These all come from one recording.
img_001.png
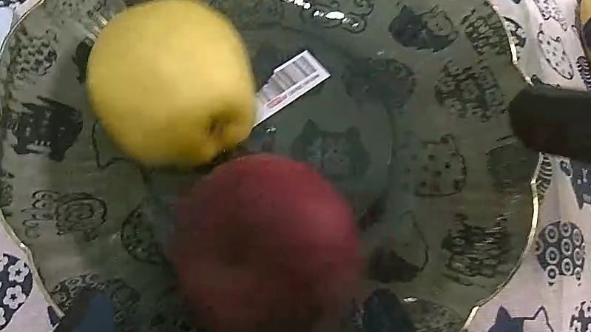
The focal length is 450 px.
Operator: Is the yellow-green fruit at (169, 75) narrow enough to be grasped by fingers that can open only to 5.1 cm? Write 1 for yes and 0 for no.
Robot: 0
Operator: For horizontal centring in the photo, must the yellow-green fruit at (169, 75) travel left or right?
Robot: right
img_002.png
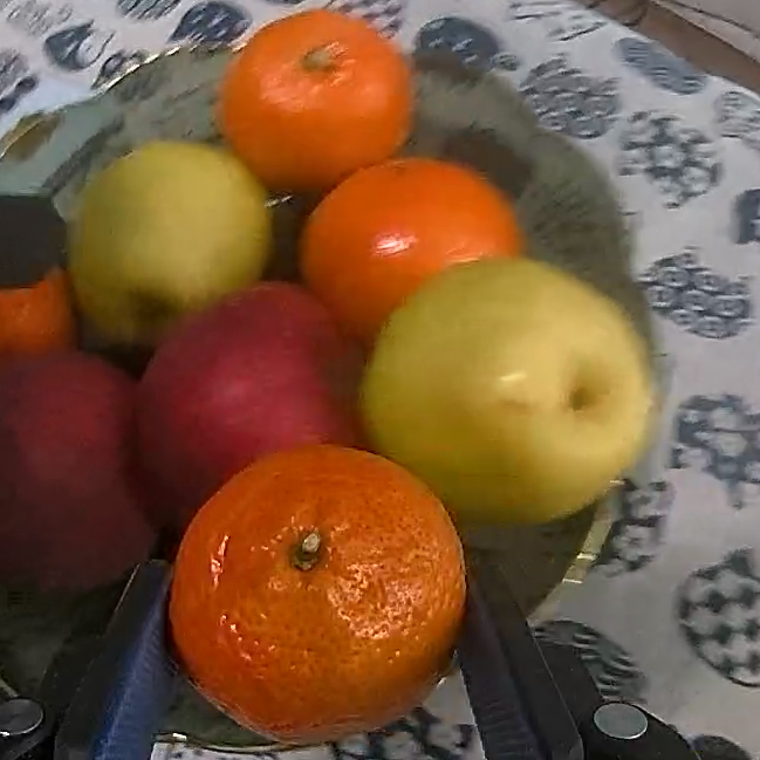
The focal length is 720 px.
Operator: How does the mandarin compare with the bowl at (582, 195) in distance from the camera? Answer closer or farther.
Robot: closer
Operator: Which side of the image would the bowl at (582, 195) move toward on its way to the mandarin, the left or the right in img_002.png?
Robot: left
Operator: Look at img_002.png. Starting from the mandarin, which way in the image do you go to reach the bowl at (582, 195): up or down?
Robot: up
